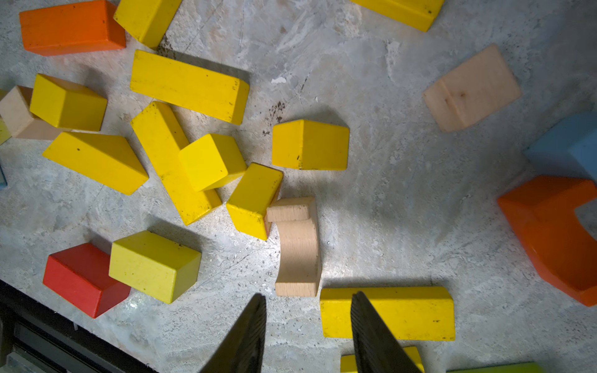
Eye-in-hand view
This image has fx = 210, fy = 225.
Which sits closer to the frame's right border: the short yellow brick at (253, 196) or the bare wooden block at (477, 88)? the bare wooden block
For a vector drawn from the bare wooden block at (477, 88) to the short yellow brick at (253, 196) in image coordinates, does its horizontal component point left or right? left
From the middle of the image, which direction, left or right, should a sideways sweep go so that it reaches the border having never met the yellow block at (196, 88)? right
